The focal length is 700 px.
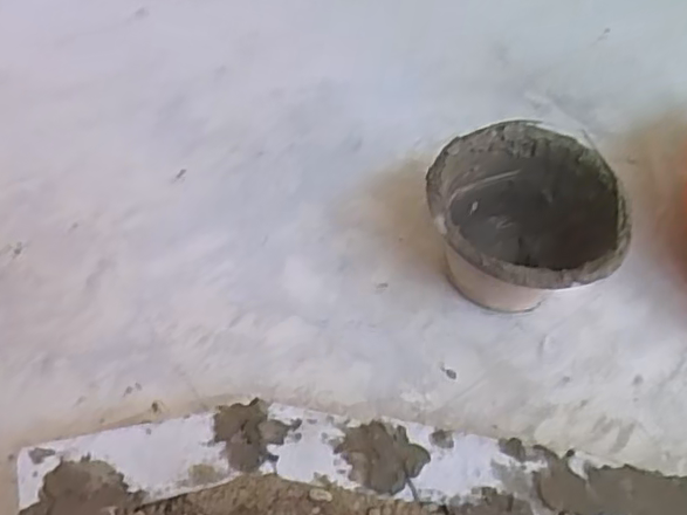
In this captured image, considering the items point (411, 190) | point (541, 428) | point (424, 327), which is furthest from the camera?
point (411, 190)

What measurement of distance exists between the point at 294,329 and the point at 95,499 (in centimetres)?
35.2

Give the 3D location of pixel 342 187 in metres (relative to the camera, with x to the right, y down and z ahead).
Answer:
(-0.002, -0.105, 1.054)

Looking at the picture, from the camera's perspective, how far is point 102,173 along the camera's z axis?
42.04 inches

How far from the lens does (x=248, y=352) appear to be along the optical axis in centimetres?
89.4

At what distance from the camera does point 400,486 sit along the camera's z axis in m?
0.652

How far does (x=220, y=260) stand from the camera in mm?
974

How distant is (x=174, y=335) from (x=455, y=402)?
365 mm

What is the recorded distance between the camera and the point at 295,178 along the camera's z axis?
1073 millimetres

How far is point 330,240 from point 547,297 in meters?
0.313

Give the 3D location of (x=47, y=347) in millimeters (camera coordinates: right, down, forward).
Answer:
(-374, 113, 885)

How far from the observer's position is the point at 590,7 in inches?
52.25

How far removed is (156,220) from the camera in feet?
3.340

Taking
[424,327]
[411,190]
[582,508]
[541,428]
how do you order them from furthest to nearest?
[411,190] → [424,327] → [541,428] → [582,508]

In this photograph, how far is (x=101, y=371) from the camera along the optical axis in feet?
2.839

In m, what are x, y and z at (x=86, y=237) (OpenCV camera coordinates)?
(-0.360, -0.029, 0.979)

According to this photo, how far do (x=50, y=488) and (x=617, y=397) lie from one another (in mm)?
660

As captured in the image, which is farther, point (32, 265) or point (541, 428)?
point (32, 265)

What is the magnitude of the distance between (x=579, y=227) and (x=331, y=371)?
38.4 centimetres

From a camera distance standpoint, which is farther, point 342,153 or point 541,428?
point 342,153

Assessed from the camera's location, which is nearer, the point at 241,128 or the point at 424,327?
the point at 424,327

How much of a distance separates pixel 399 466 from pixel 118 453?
0.861ft

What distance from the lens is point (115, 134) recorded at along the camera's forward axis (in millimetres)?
1104
